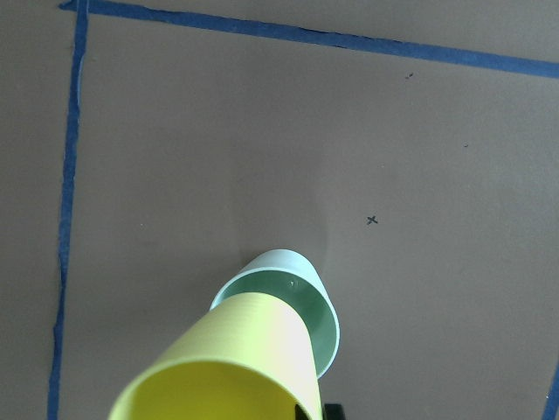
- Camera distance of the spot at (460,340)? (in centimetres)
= 31.3
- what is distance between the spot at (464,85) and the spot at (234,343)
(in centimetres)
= 24.7
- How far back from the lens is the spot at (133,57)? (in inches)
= 11.6
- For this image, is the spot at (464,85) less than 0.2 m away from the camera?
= no
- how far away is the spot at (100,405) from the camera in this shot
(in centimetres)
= 34.0
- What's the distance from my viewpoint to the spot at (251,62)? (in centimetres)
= 29.1
